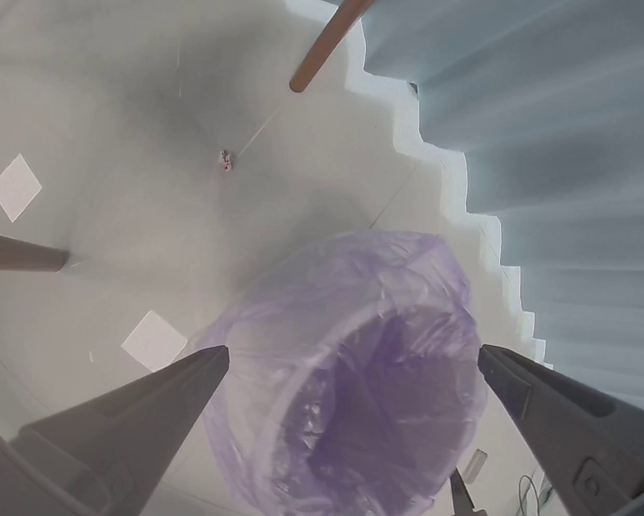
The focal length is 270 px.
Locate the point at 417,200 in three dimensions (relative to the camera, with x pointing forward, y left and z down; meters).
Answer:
(0.528, -0.199, -0.117)

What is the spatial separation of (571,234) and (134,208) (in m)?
0.84

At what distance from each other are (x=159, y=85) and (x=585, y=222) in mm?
846

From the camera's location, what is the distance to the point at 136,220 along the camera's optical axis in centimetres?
31.0

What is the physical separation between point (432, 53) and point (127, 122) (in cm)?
49.5

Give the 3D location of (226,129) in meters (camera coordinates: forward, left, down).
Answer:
(0.353, 0.142, -0.182)

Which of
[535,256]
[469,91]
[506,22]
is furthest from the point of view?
[535,256]

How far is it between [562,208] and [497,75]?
0.29 m

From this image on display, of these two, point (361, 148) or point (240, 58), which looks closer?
point (240, 58)

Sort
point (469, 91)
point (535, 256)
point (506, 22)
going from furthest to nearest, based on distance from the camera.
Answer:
point (535, 256) > point (469, 91) > point (506, 22)

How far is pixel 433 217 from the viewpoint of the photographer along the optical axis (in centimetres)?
55.9

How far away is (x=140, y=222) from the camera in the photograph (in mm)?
313

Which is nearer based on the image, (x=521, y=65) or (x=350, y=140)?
(x=521, y=65)

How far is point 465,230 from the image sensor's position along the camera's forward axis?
2.033 ft

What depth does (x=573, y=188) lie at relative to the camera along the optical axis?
0.35 m

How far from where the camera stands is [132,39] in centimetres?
27.6

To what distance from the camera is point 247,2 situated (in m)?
0.34

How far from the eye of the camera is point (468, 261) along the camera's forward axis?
0.62 metres

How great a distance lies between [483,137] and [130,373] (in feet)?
2.33

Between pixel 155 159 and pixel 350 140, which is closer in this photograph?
pixel 155 159

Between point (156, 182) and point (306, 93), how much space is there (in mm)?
279

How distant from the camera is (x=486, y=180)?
503mm

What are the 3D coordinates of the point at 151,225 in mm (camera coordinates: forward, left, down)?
(319, 223, -36)
